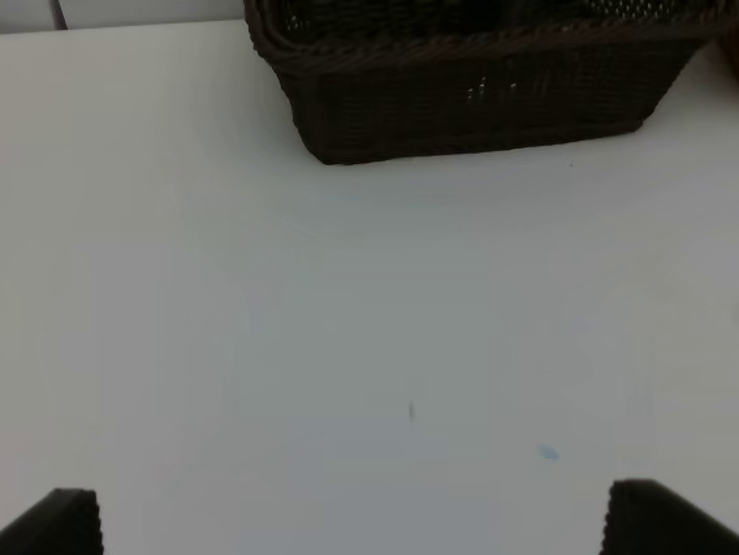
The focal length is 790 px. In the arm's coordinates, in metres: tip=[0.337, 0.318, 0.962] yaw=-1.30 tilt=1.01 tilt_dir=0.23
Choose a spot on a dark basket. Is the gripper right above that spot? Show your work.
Dark basket: at (388, 78)
Going straight down, the gripper lands: below the image
Gap right in the image ≈ 0.047 m
Gap up in the image ≈ 0.336 m
Image right, in the arm's axes = (cos(yaw), sin(yaw)) = (cos(-1.30), sin(-1.30)) = (0.267, -0.964)
Image up, in the arm's axes = (-sin(yaw), cos(yaw)) = (0.964, 0.267)
Move = gap right × image right + gap up × image up = 0.047 × (0.267, -0.964) + 0.336 × (0.964, 0.267) = (0.336, 0.044) m
Target = tip + move = (0.337, 0.318) + (0.336, 0.044) = (0.673, 0.362) m
Distance to move = √(0.336² + 0.044²) = 0.339 m
Lined up (within 0.02 m)? 0.339 ≥ 0.02, so no
